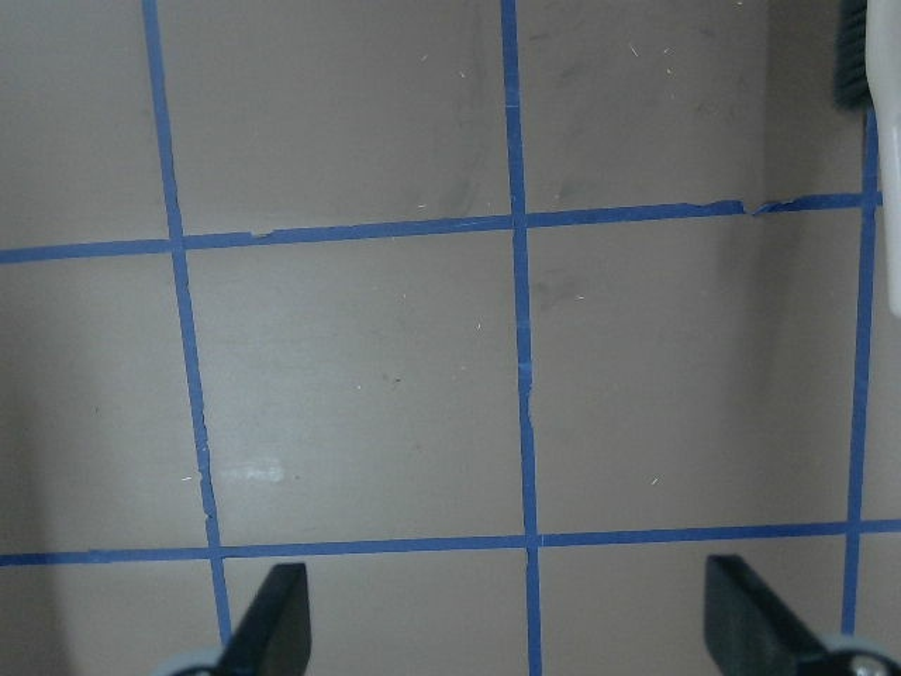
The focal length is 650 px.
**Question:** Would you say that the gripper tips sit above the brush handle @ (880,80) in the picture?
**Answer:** no

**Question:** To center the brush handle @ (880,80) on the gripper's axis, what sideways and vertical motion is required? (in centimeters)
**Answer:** right by 23.8 and up by 18.7

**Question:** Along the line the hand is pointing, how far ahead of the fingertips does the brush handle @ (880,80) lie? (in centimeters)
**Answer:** 24.6

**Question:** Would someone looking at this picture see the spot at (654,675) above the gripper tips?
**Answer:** no

